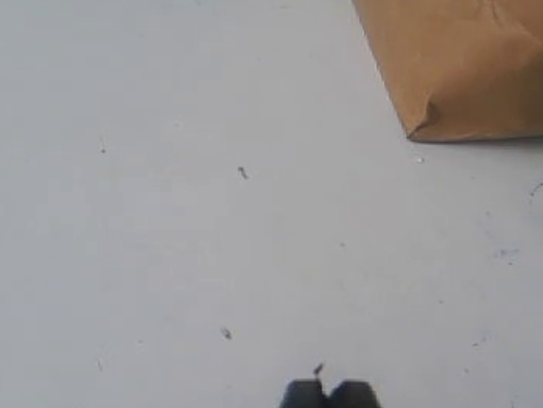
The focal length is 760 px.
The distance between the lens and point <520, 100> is 30 cm.
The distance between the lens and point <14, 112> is 33 cm.
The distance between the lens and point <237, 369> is 25 cm.
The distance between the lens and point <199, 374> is 25 cm.
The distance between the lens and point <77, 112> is 33 cm.
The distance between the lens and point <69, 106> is 33 cm.
